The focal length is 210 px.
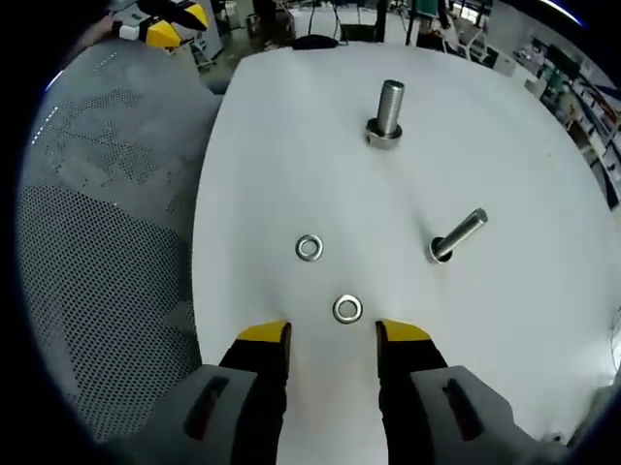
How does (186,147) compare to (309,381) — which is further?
(186,147)

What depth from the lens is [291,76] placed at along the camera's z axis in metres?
0.269

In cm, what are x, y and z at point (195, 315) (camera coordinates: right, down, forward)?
(-10.1, 6.5, 12.6)

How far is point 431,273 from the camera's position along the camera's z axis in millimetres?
134

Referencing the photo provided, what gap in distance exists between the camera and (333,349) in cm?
11.7

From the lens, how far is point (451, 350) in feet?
0.358

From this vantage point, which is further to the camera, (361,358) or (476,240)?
(476,240)

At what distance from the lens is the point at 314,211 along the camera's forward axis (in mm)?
158

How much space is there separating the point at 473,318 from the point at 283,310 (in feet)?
0.467

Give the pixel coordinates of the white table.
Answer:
(543,320)

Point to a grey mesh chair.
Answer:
(107,242)

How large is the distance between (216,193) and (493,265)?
0.846 feet

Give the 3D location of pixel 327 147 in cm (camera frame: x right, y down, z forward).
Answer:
(0.1, -8.1, 18.6)

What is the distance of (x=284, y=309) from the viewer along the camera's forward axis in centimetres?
12.9

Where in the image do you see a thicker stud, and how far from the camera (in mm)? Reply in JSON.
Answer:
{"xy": [388, 111], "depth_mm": 149}

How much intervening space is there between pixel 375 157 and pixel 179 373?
26.1cm

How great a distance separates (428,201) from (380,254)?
2.60 inches

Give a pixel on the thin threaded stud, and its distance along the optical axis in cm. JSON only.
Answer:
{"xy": [458, 235], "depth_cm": 10.4}

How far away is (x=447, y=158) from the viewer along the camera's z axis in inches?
7.06

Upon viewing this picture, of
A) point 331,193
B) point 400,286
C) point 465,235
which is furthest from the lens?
point 331,193

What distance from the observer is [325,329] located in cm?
12.2
